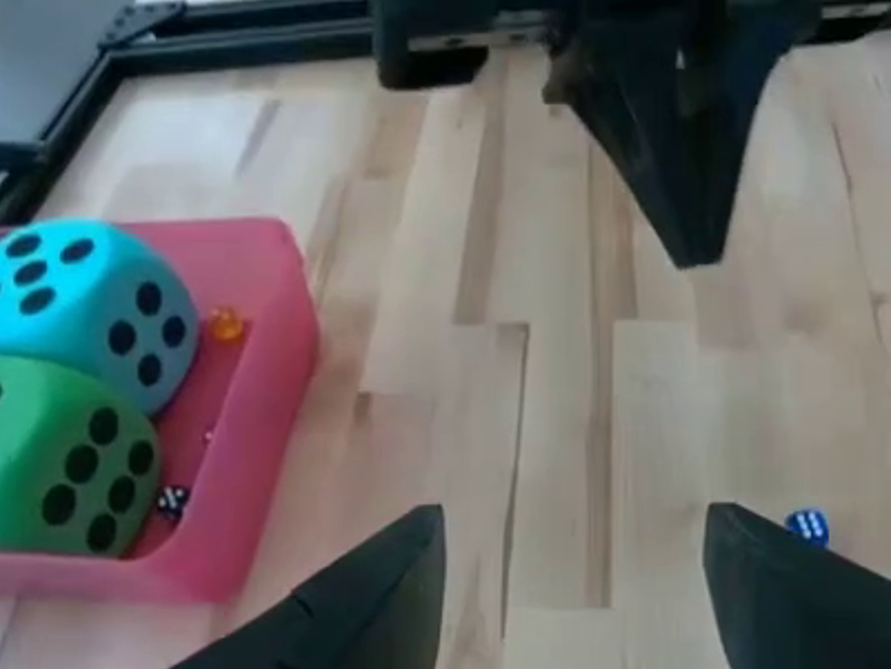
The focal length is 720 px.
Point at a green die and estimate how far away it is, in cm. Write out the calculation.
Position in the image: (12, 463)
Edges: (3, 550), (20, 358)
Apparent size = √((20 - 3)² + (550 - 358)²) = 193 px
Physical size ≈ 8.1 cm
Depth = focal length · physical size / apparent size = 720 · 8.1 / 193 = 30.2 cm
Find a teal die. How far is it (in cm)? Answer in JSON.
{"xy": [72, 296], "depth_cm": 32.4}
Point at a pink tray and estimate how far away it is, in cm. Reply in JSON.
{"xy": [234, 256], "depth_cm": 37.9}
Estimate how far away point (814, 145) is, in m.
0.441
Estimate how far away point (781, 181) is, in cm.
42.7
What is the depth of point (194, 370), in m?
0.397
